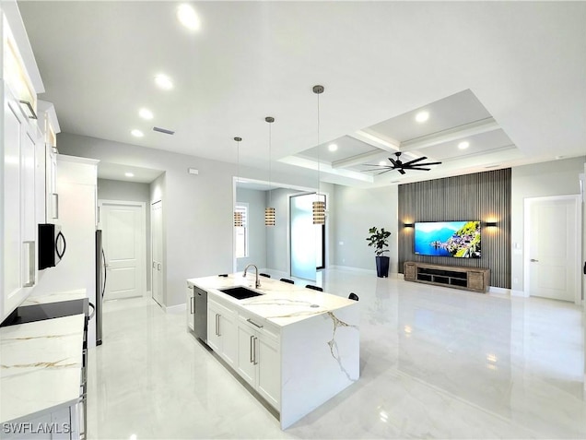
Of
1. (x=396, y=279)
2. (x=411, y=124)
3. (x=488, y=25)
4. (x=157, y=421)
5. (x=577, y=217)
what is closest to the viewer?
(x=488, y=25)

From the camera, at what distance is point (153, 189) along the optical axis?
19.1 ft

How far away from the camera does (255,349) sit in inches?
93.3

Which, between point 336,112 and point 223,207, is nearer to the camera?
point 336,112

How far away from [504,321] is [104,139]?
7.24 metres

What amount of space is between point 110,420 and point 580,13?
4605 millimetres

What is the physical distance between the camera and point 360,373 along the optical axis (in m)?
2.83

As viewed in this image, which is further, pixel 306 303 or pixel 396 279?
pixel 396 279

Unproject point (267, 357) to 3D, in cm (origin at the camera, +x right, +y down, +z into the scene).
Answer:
(-22, 117, 222)

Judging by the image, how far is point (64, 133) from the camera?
3.91 m

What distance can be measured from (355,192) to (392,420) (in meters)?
7.81

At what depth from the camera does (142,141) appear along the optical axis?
434 centimetres

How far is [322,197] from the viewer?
8661 mm

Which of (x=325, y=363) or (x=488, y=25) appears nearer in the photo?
(x=488, y=25)

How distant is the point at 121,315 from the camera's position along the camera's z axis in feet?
15.6

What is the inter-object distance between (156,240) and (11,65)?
469 cm

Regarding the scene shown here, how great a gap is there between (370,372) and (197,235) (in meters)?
3.88

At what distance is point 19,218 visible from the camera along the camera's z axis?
53.2 inches

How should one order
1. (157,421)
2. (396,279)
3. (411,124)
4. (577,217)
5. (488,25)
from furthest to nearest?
(396,279) > (577,217) > (411,124) > (157,421) > (488,25)

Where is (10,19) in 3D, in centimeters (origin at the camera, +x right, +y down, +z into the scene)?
(-130, -92, 120)

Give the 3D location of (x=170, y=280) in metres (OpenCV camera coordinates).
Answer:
(-2.28, 1.14, 4.87)

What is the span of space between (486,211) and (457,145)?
2386mm

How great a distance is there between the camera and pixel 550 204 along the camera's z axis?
219 inches
